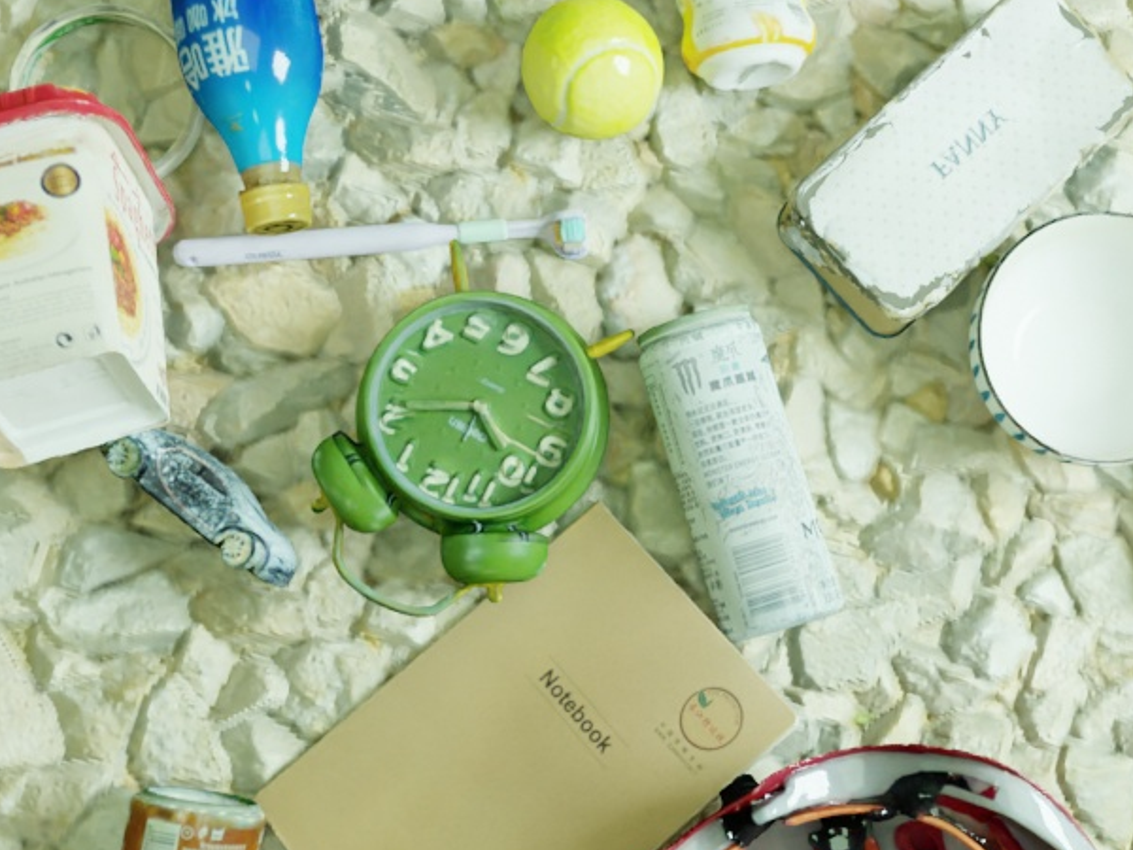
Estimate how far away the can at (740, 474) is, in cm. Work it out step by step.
Endpoints: (687, 314), (785, 631)
Physical size ≈ 15.1 cm
Size in pixels = √((785 − 687)² + (631 − 314)²) = 332 px
Focal length ≈ 1730 px
Distance from the camera = focal length × physical size / size in pixels = 1730 × 15.1 / 332 = 78.7 cm
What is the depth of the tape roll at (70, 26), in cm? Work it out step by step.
Endpoints: (34, 30), (204, 130)
Physical size ≈ 9.1 cm
Size in pixels = √((204 − 34)² + (130 − 30)²) = 197 px
Distance from the camera = focal length × physical size / size in pixels = 1730 × 9.1 / 197 = 79.9 cm
